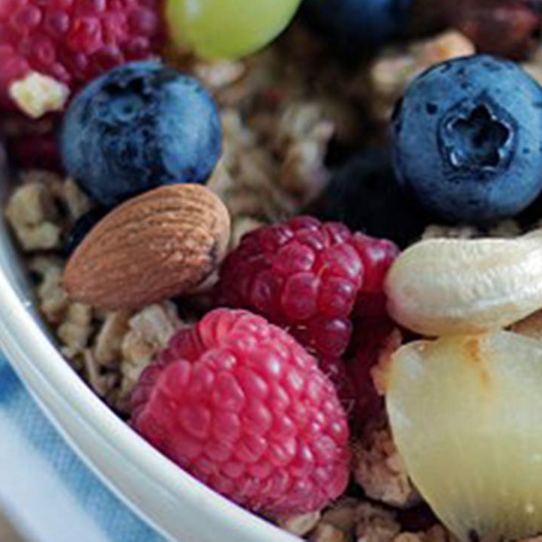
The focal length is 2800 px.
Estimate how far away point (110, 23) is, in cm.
30.1
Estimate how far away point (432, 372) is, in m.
0.275
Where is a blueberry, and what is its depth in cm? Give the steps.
Pixel: (474, 139)
Edges: (462, 220), (486, 55)
Apparent span = √((486 - 462)² + (220 - 55)²) = 167 px
Physical span ≈ 1.7 cm
Depth = focal length · physical span / apparent span = 2800 · 1.7 / 167 = 28.5 cm
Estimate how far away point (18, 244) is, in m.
0.297
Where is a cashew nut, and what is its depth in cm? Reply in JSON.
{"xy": [477, 281], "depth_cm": 27.7}
